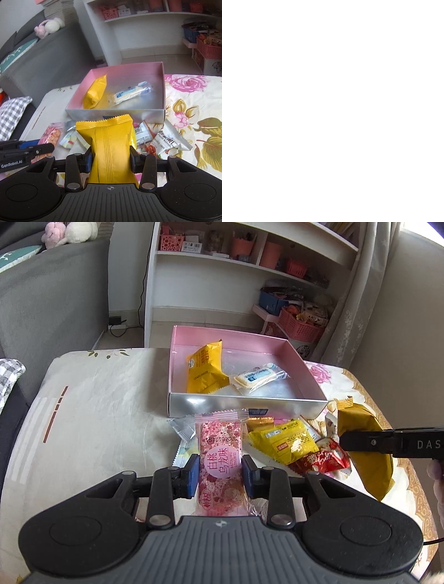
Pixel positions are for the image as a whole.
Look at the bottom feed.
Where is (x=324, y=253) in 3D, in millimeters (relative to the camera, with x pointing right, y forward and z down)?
(439, 594, -662)

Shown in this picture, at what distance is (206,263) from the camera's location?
2.977ft

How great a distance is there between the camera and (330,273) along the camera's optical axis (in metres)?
0.870

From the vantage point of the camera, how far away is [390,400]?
725mm

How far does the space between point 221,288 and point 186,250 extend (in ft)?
1.166

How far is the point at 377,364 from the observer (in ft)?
2.543

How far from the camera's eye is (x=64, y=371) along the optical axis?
0.945 feet

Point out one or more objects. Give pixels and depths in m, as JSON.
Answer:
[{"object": "pink snack bar", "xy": [221, 462], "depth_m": 0.141}]

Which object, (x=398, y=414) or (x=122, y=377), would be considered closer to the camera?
(x=122, y=377)

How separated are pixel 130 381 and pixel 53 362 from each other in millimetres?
193

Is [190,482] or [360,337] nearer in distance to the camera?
[190,482]

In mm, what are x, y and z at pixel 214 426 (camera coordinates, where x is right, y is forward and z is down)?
(-5, 164, 12)

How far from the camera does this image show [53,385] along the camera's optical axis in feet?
0.863

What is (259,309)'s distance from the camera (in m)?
1.098

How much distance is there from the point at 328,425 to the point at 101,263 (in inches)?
39.12

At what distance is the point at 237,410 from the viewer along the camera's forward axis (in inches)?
11.01

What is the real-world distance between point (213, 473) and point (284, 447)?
0.133 meters

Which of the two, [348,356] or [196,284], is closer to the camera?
[348,356]
